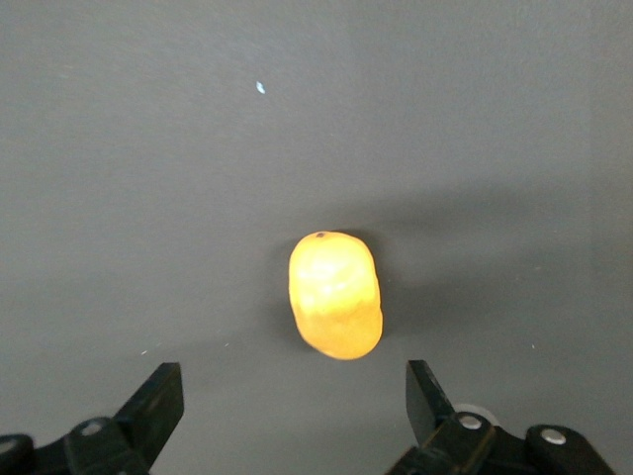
Query: Which of the spot at column 533, row 308 and the potato located at column 334, row 294 is at the front, depth-wise?
Result: The potato located at column 334, row 294
Query: Which of the spot at column 234, row 136 and the spot at column 345, row 390 is at the front, depth-wise?
Result: The spot at column 234, row 136
Query: Which of the spot at column 148, row 293 and the spot at column 132, row 55 is at the front, depth-wise?
Result: The spot at column 132, row 55
